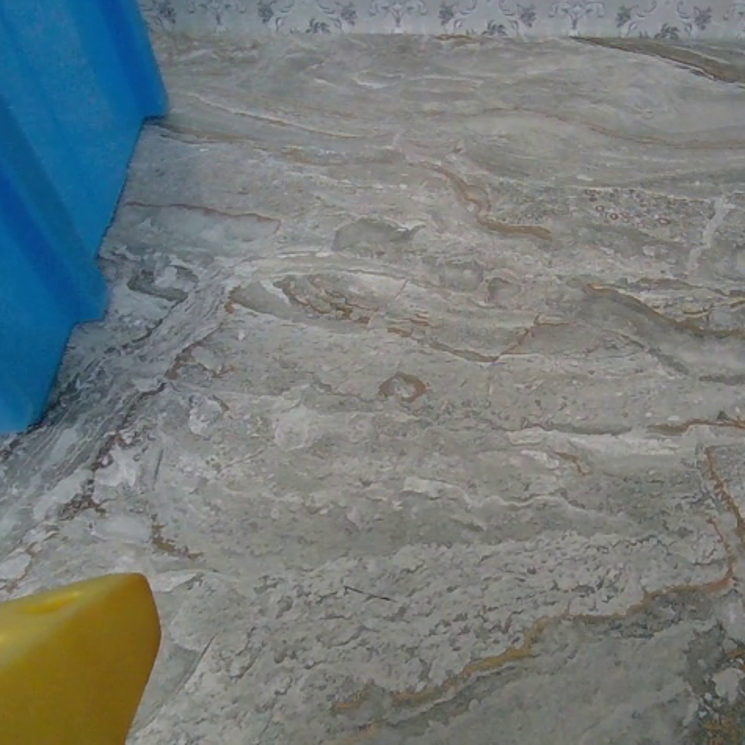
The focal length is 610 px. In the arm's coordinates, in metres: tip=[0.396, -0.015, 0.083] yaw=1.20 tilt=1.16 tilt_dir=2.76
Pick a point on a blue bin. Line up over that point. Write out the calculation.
Blue bin: pixel (55, 85)
Spot straight below the gripper: (455, 704)
Error right in the image ≈ -0.134 m
Error up in the image ≈ 0.172 m
Image right, in the arm's axes = (cos(yaw), sin(yaw)) = (cos(1.20), sin(1.20)) = (0.362, 0.932)
Image up, in the arm's axes = (-sin(yaw), cos(yaw)) = (-0.932, 0.362)
Move = error right * image right + error up * image up = -0.134 * (0.362, 0.932) + 0.172 * (-0.932, 0.362) = (-0.209, -0.063) m
Goal = tip + move = (0.396, -0.015) + (-0.209, -0.063) = (0.187, -0.078) m
Distance to move = sqrt((-0.209)^2 + (-0.063)^2) = 0.218 m
Lined up before moving (within 0.02 m)? 0.218 >= 0.02, so no
